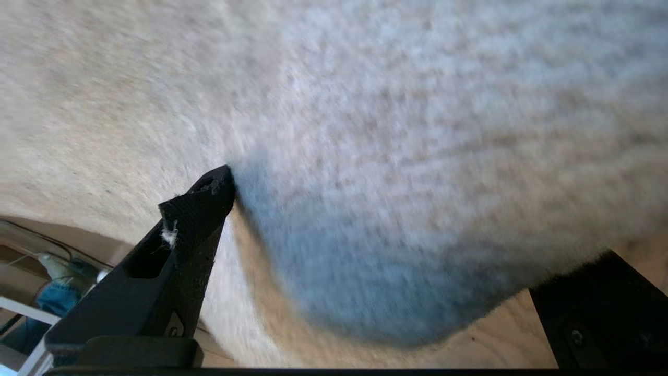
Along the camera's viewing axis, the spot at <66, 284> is one hundred twenty-one centimetres out.
